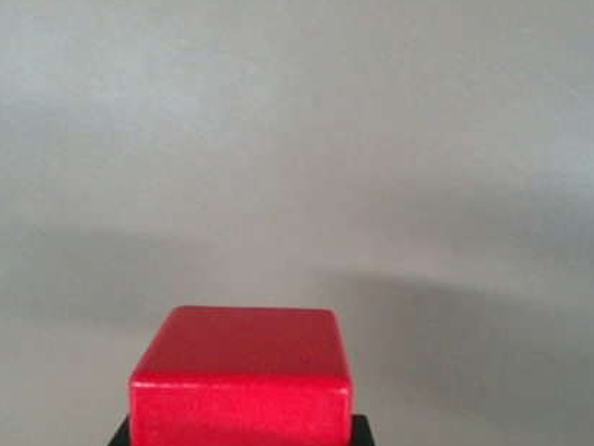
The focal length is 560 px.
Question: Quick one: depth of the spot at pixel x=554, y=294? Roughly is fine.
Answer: 289 mm

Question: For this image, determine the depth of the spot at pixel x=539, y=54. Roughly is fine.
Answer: 275 mm

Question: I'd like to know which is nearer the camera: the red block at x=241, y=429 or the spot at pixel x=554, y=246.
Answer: the red block at x=241, y=429

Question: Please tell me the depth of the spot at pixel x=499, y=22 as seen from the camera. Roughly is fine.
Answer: 274 mm

